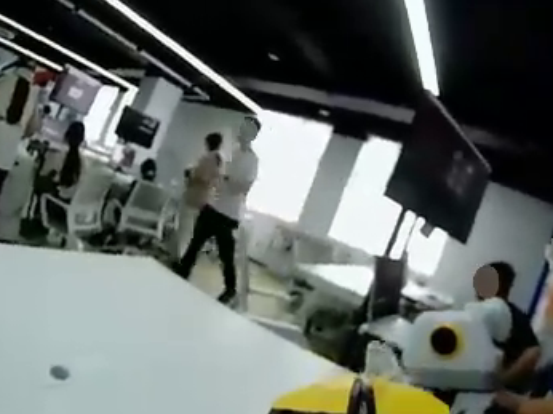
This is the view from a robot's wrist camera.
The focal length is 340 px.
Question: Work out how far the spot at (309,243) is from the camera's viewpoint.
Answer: 4.77 metres or so.

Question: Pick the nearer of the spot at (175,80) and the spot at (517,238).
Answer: The spot at (517,238).

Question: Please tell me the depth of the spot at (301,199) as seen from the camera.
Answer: It's 5.11 metres away.

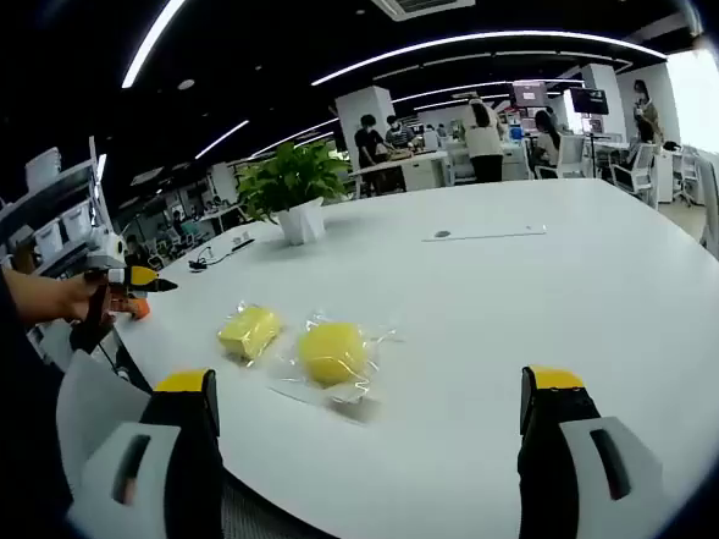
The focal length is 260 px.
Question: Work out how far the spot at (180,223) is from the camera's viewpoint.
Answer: 5.07 metres or so.

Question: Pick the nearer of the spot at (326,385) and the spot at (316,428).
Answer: The spot at (316,428).

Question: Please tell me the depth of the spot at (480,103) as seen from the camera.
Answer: It's 1.99 metres away.

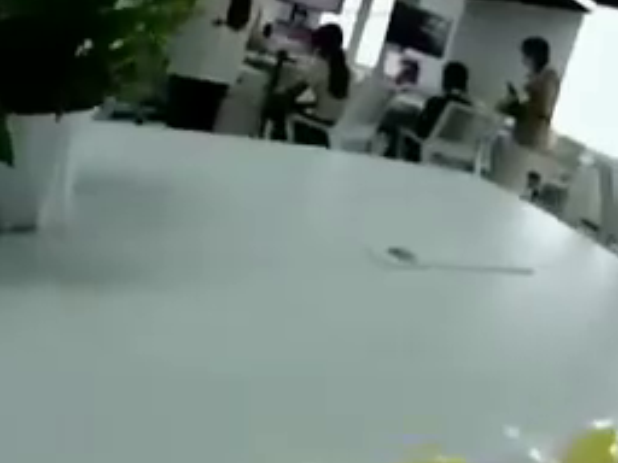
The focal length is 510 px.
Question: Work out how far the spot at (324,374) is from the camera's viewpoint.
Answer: 0.38 metres or so.

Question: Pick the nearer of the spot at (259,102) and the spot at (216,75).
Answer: The spot at (216,75).

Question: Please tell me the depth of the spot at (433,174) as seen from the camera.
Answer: It's 1.24 metres away.

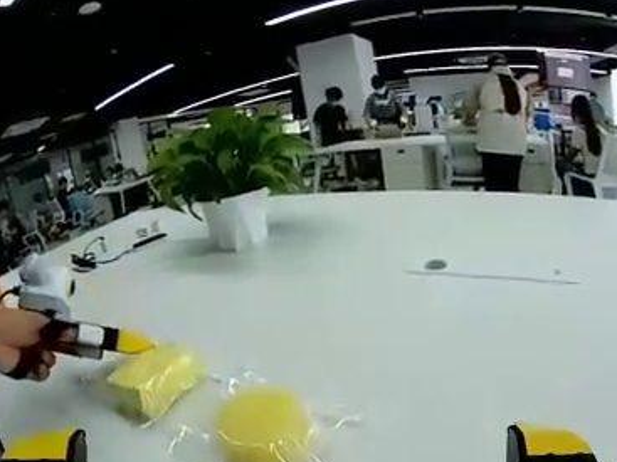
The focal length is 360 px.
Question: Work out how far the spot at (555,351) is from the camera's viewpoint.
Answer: 0.31 metres or so.

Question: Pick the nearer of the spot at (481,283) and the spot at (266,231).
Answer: The spot at (481,283).

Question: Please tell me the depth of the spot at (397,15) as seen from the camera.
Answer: It's 4.51 metres away.

